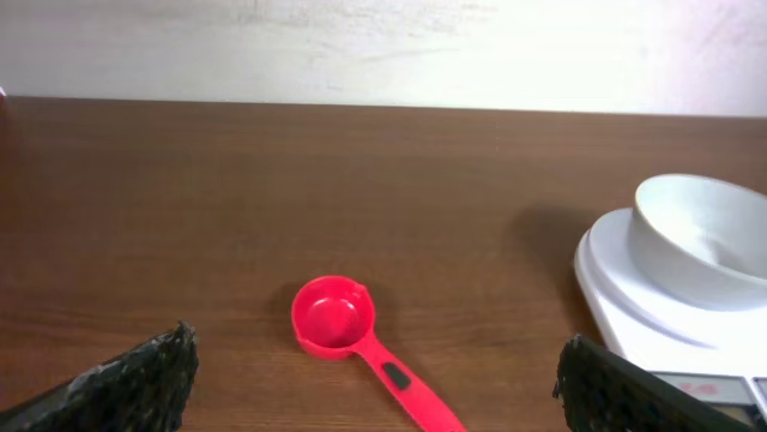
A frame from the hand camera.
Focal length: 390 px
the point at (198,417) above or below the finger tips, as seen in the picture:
Below
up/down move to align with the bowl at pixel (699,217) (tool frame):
Down 7.5 cm
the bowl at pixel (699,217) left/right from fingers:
Right 27.3 cm
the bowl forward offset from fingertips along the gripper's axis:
22.9 cm
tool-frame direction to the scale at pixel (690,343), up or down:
Down
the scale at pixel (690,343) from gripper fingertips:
28.7 cm
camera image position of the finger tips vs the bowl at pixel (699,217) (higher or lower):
Lower
